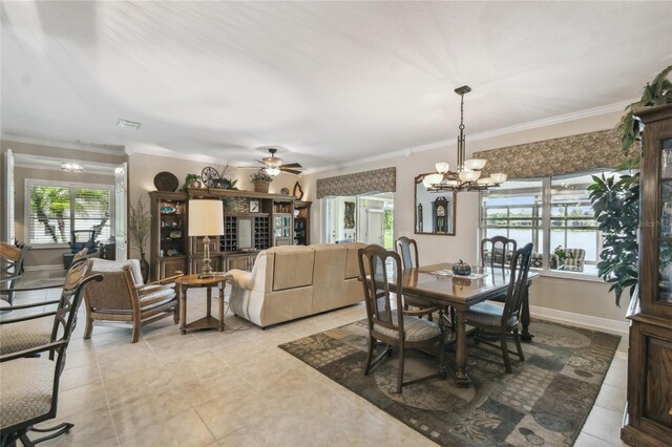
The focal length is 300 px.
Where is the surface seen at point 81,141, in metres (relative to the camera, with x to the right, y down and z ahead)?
(-4.41, -1.43, 5.23)

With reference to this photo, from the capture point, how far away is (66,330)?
1.47m

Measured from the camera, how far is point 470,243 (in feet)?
15.8

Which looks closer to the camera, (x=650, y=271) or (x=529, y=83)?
(x=650, y=271)

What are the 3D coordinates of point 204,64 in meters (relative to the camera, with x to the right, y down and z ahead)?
(-1.18, -1.43, 2.71)

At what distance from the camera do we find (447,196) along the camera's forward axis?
16.7 feet

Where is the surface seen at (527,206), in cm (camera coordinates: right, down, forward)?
(276, -25, 435)

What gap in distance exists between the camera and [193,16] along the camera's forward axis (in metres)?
2.08

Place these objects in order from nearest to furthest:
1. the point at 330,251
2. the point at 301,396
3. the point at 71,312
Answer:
1. the point at 71,312
2. the point at 301,396
3. the point at 330,251

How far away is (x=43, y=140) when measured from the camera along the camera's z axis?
16.9 feet

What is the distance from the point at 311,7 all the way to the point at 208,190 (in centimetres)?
474

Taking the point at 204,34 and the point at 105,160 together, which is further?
the point at 105,160

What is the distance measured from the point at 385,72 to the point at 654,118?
6.37 feet

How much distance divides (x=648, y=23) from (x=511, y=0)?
1101 mm

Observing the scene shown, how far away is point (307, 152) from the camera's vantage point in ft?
19.7

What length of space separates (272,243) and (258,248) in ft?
1.09

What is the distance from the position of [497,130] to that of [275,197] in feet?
15.4

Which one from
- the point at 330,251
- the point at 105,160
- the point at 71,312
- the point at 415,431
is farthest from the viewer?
the point at 105,160

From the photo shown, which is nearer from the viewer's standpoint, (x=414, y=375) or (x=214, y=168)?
(x=414, y=375)

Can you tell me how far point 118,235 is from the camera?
18.6 ft

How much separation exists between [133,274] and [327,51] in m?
3.07

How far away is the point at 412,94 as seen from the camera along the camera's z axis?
3.34 meters

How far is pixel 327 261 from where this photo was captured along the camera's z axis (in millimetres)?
3959
